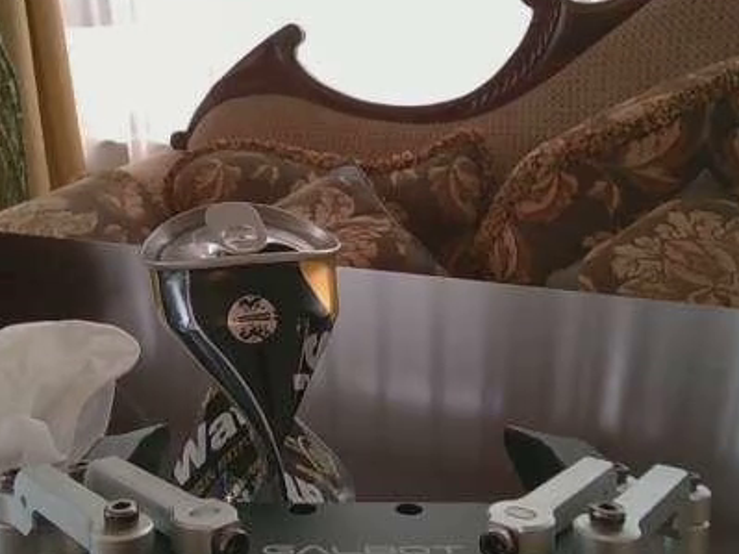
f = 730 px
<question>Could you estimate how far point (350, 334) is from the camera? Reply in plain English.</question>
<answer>From the lens, point (350, 334) is about 0.38 m away.</answer>
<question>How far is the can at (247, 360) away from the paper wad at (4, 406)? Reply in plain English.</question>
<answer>The straight-line distance between the can at (247, 360) and the paper wad at (4, 406) is 0.13 m.</answer>
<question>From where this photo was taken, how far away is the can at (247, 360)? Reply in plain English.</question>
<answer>The z-distance from the camera to the can at (247, 360) is 0.18 m.</answer>
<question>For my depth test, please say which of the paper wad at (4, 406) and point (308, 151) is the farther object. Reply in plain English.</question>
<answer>Of the paper wad at (4, 406) and point (308, 151), the one with the larger depth is point (308, 151).</answer>
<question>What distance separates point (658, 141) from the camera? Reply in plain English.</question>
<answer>Measured from the camera, point (658, 141) is 1.25 m away.</answer>
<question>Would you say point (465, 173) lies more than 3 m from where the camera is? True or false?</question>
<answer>false</answer>
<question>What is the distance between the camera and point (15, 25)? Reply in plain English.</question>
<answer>From the lens, point (15, 25) is about 2.26 m away.</answer>
